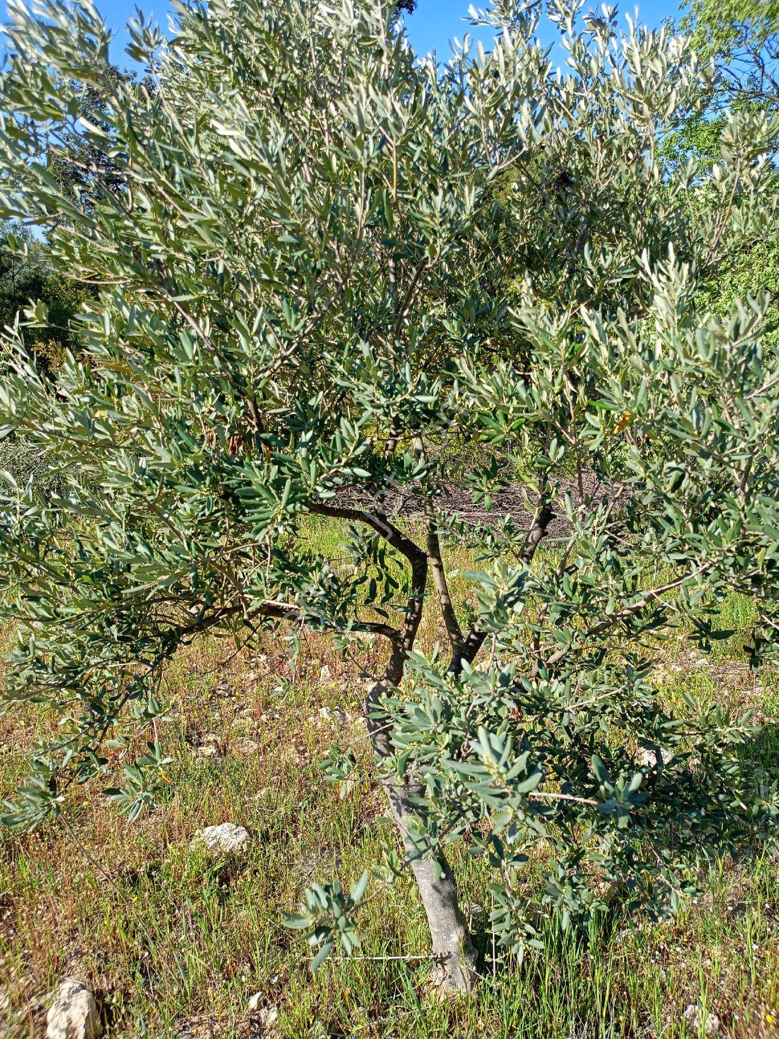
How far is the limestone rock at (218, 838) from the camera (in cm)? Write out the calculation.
Edges: (195, 837), (248, 837)
Actual size ~ 29.6 cm
Size in pixels = 248 - 195 = 53 px
Focal length ~ 680 px
Depth = focal length * actual size / size in pixels = 680 * 29.6 / 53 = 379.8 cm
